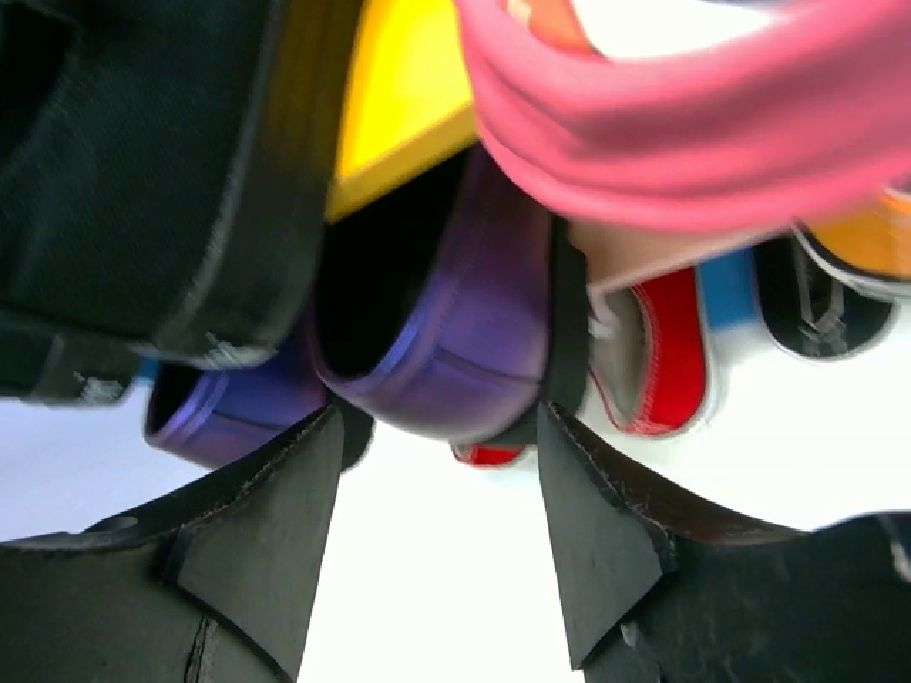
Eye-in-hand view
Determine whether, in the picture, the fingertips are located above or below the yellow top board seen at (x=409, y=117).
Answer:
below
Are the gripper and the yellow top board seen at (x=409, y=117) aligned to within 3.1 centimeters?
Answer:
no
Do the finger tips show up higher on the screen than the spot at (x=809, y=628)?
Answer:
yes
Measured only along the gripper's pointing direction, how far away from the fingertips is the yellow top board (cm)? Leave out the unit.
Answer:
4.5
